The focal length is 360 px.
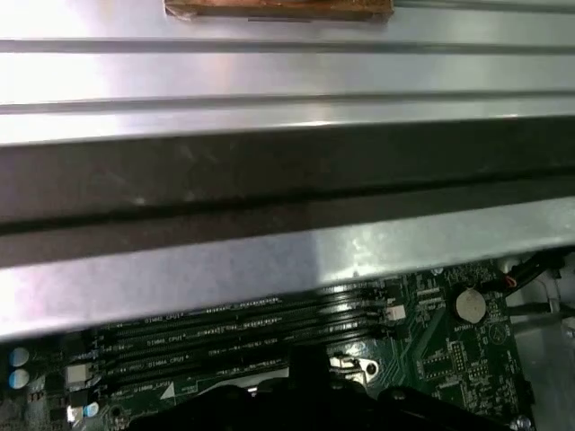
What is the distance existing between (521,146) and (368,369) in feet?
0.553

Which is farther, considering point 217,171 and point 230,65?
point 230,65

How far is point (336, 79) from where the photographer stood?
0.792 ft

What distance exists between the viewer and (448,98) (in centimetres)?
25.8

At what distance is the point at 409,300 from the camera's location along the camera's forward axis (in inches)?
7.98

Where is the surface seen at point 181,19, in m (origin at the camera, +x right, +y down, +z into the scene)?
(-0.065, -0.126, 0.223)

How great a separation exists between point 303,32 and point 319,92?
0.044m

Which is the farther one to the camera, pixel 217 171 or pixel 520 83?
pixel 520 83

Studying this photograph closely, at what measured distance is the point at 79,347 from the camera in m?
0.149

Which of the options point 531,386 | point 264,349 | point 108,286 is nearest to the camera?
point 108,286

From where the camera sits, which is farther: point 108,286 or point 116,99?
point 116,99

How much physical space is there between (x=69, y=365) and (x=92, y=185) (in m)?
0.145

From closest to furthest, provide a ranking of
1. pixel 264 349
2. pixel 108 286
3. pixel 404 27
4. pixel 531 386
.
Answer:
1. pixel 108 286
2. pixel 264 349
3. pixel 531 386
4. pixel 404 27

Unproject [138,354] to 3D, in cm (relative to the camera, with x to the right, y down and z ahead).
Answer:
(-6.9, 6.3, 16.6)

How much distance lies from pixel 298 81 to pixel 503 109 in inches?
6.28

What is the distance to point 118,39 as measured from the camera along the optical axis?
0.699ft

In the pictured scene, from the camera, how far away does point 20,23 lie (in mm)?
202

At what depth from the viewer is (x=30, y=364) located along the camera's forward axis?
155 millimetres

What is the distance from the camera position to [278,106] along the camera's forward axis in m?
0.229

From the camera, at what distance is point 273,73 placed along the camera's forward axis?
0.232m

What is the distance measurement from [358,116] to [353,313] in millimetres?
130

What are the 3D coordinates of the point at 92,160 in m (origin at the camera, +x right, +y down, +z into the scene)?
(-0.019, -0.006, 0.036)

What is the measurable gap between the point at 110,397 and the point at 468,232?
174 millimetres
